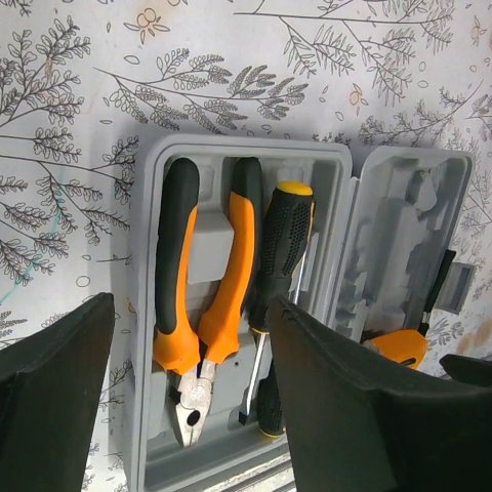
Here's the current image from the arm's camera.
What displacement of the floral cloth located at x=17, y=108, in camera-frame left/right, up/down and forward/back, would make it coincide with the screwdriver located at x=289, y=217? In m, please.
0.112m right, then 0.037m down, then 0.045m forward

Would a person carrying the pliers located at x=177, y=353 over to the screwdriver located at x=289, y=217 have to move it toward the right or the left side of the photo?
right

Which vertical direction in the frame gets the pliers located at x=177, y=353 over to the floral cloth located at x=17, y=108?
up

